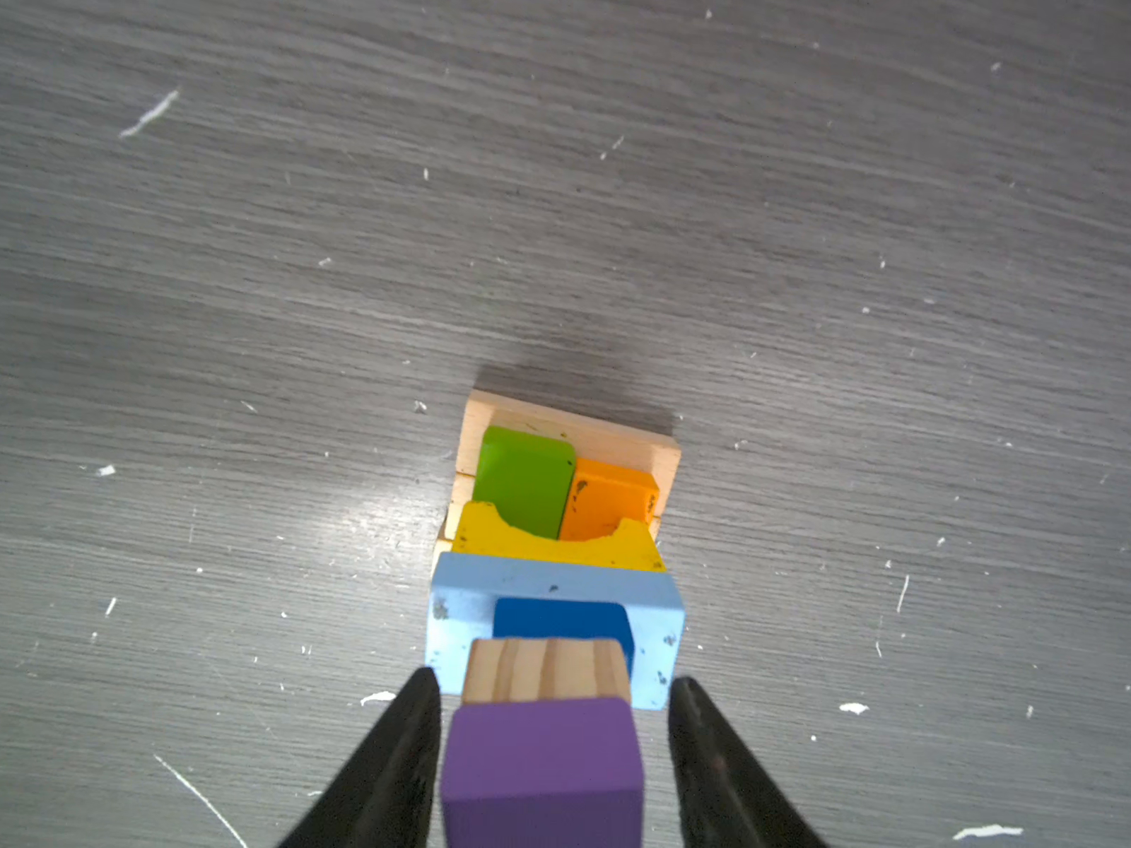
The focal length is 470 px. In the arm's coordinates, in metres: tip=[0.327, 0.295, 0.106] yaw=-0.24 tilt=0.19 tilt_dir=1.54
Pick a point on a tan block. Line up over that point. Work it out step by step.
Tan block: pixel (516, 669)
Going straight down, the gripper lands at: (558, 540)
Error right in the image ≈ -0.006 m
Error up in the image ≈ 0.012 m, ignoring height (the point only appears below the landing spot because of the viewpoint)
Image right, in the arm's axes = (cos(yaw), sin(yaw)) = (cos(-0.24), sin(-0.24)) = (0.971, -0.238)
Image up, in the arm's axes = (-sin(yaw), cos(yaw)) = (0.238, 0.971)
Move = error right × image right + error up × image up = -0.006 × (0.971, -0.238) + 0.012 × (0.238, 0.971) = (-0.003, 0.013) m
New position = tip + move = (0.327, 0.295) + (-0.003, 0.013) = (0.324, 0.308) m
Length of the move = √((-0.003)² + 0.013²) = 0.013 m
Already lined up (within 0.02 m)? 0.013 < 0.02, so yes
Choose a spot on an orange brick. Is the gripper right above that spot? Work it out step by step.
Orange brick: pixel (615, 492)
Going straight down, the gripper lands at: (558, 540)
Error right in the image ≈ 0.017 m
Error up in the image ≈ 0.014 m
Image right, in the arm's axes = (cos(yaw), sin(yaw)) = (cos(-0.24), sin(-0.24)) = (0.971, -0.238)
Image up, in the arm's axes = (-sin(yaw), cos(yaw)) = (0.238, 0.971)
Move = error right × image right + error up × image up = 0.017 × (0.971, -0.238) + 0.014 × (0.238, 0.971) = (0.020, 0.010) m
New position = tip + move = (0.327, 0.295) + (0.020, 0.010) = (0.347, 0.305) m
Length of the move = √(0.020² + 0.010²) = 0.022 m
Lined up (within 0.02 m)? 0.022 ≥ 0.02, so no
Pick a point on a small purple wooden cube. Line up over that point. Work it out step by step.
Small purple wooden cube: pixel (544, 779)
Going straight down, the gripper lands at: (558, 540)
Error right in the image ≈ -0.001 m
Error up in the image ≈ 0.012 m, ignoring height (the point only appears below the landing spot because of the viewpoint)
Image right, in the arm's axes = (cos(yaw), sin(yaw)) = (cos(-0.24), sin(-0.24)) = (0.971, -0.238)
Image up, in the arm's axes = (-sin(yaw), cos(yaw)) = (0.238, 0.971)
Move = error right × image right + error up × image up = -0.001 × (0.971, -0.238) + 0.012 × (0.238, 0.971) = (0.002, 0.012) m
New position = tip + move = (0.327, 0.295) + (0.002, 0.012) = (0.329, 0.307) m
Length of the move = √(0.002² + 0.012²) = 0.012 m
Already lined up (within 0.02 m)? 0.012 < 0.02, so yes
